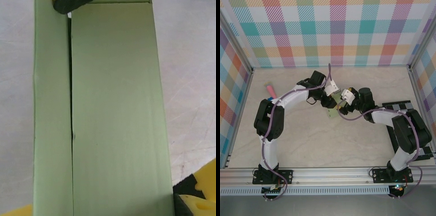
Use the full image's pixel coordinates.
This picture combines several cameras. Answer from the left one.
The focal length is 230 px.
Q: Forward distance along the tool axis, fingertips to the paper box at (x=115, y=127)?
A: The paper box at (x=115, y=127) is 1.2 cm ahead.
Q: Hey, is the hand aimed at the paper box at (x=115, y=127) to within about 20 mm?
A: No.
